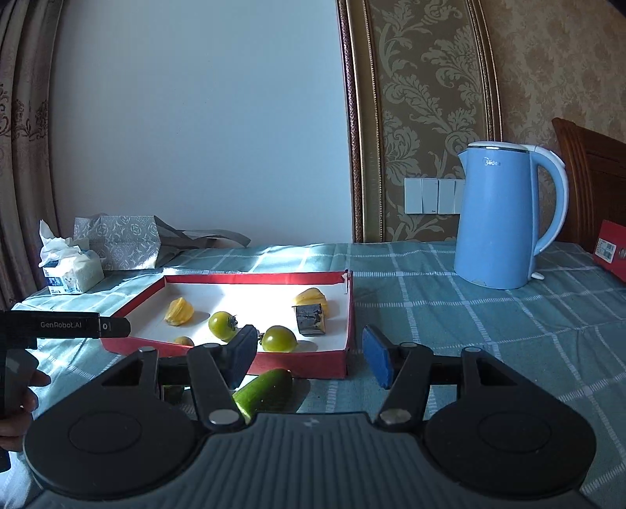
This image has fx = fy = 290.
Which is closest to the camera between the spot at pixel column 547, row 311 and the spot at pixel column 439, row 203?
the spot at pixel column 547, row 311

Please tell me the depth of the spot at pixel column 368, row 130 as seen from the camera. I need it in centimetres. Round it.
about 63 centimetres

Report the depth value at the spot at pixel column 476, row 290. I need it in centimetres. Round it.
about 41 centimetres

